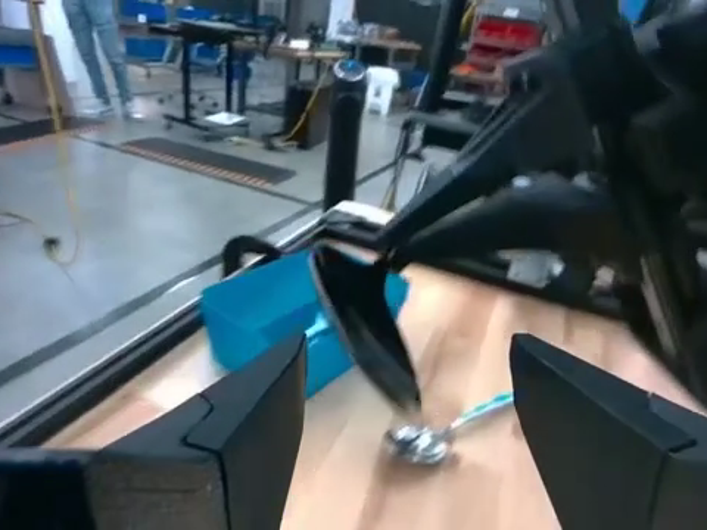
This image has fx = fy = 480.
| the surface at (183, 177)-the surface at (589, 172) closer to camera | surface at (589, 172) |
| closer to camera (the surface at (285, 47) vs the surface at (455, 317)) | surface at (455, 317) |
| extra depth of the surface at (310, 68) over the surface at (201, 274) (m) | 2.42 |
